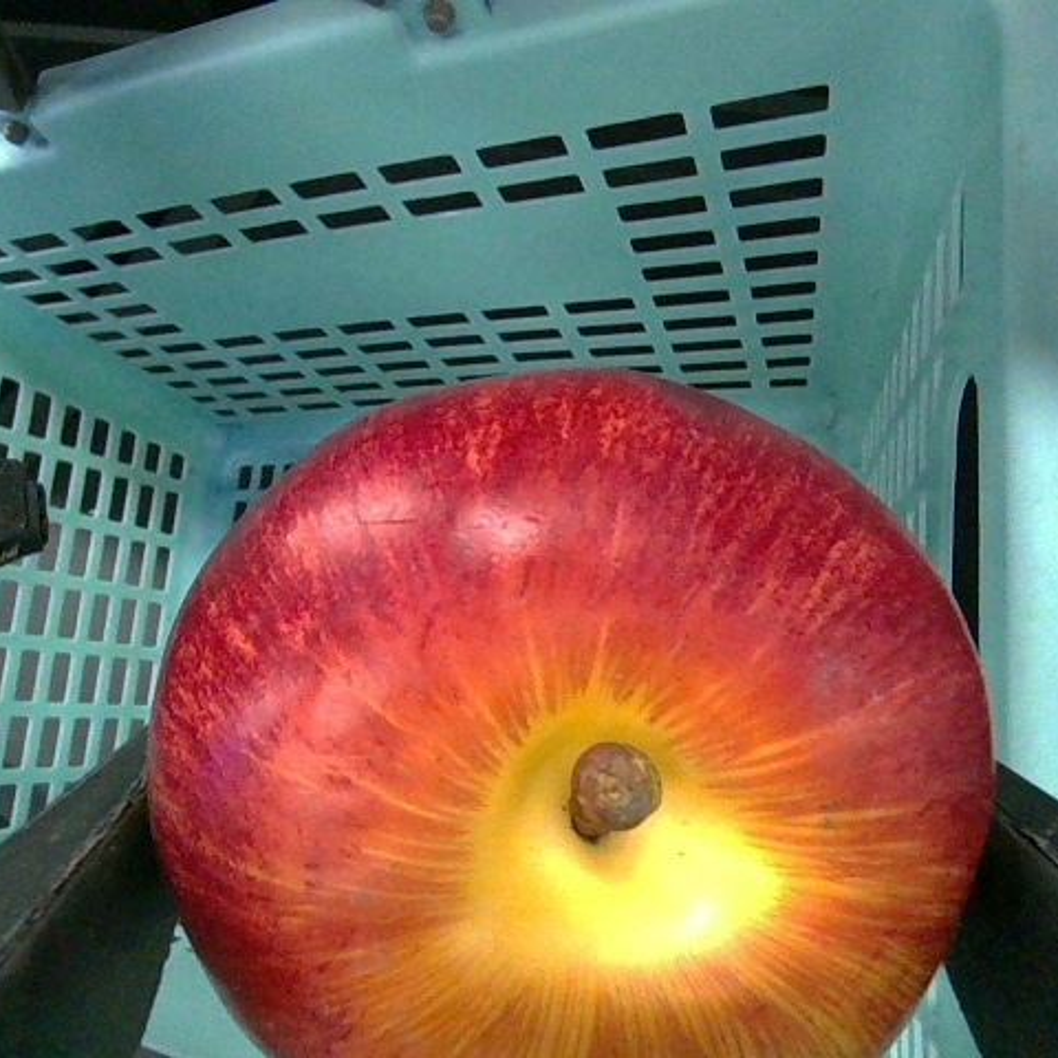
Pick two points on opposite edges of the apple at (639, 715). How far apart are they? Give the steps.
Physical size: about 6.9 cm
Edges: (155, 715), (988, 715)
Size in pixels = 988 - 155 = 833 px
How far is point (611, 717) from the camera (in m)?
0.066
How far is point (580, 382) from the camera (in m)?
0.073
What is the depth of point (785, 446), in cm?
7.3
